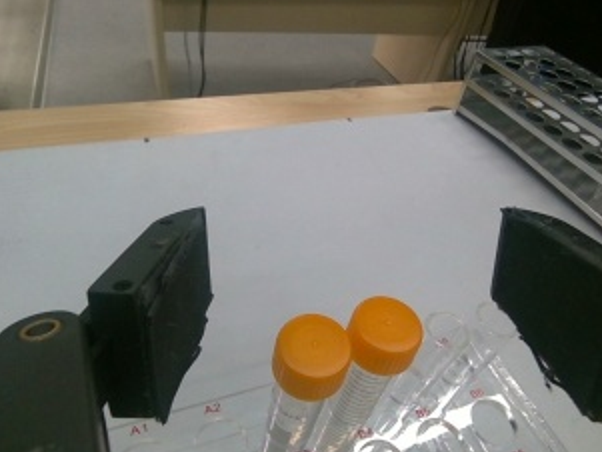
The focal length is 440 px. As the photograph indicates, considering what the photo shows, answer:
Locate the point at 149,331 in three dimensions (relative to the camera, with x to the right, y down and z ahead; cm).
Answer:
(-2.4, 1.7, 6.9)

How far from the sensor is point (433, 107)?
1.751 feet

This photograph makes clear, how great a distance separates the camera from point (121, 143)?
0.371 m

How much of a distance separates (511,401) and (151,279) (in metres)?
0.241

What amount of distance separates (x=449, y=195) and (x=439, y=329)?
5.75 inches

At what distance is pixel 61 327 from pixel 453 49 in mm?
1944

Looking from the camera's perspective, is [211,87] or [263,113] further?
[211,87]

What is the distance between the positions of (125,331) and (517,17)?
1623mm

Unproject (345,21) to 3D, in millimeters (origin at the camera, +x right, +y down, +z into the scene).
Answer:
(162, -748, 1584)

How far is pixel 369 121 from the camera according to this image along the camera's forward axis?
0.453 metres

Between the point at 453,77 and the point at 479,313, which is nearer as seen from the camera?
the point at 479,313

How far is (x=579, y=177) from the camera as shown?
380mm

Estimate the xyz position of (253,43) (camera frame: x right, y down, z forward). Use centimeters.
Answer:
(-25.5, -97.6, 232.4)

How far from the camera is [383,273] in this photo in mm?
301

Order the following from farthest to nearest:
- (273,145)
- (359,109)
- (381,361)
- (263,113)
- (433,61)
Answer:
(433,61)
(359,109)
(263,113)
(273,145)
(381,361)

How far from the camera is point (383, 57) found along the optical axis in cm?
231.7

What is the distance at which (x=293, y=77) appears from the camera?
6.831 feet

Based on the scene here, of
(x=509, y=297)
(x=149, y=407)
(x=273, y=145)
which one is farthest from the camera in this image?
(x=273, y=145)

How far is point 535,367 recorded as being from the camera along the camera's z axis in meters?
0.261

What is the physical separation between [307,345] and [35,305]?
0.204 meters

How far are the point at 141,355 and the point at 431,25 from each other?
187.4 cm

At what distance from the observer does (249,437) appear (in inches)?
8.28

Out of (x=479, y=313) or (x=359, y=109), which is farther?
(x=359, y=109)
